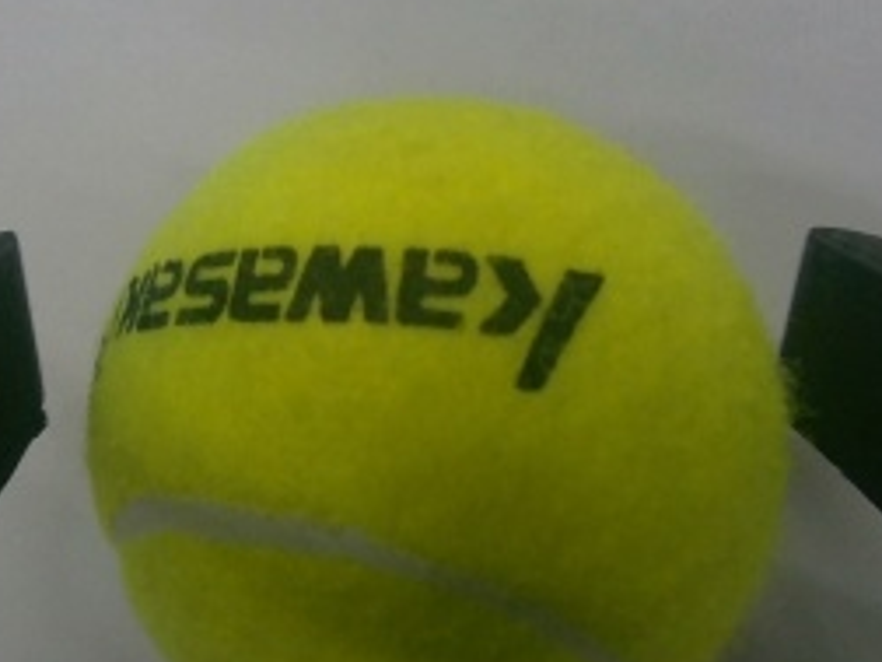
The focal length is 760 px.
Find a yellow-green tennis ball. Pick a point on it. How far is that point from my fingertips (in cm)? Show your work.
Where the fingertips would meet: pixel (412, 317), depth: about 11.2 cm
Yellow-green tennis ball: pixel (439, 404), depth: about 5.0 cm
Ahead = object depth - fingertip depth = 5.0 - 11.2 = -6.2 cm
Right of the fingertips: about -0.3 cm
Down from the fingertips: about 0.2 cm
Distance = sqrt(ahead^2 + right^2 + down^2) = sqrt((-6.2)^2 + (-0.3)^2 + 0.2^2) = 6.2 cm
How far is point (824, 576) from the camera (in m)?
0.10
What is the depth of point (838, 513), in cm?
10.1
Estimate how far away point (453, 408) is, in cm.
5.0
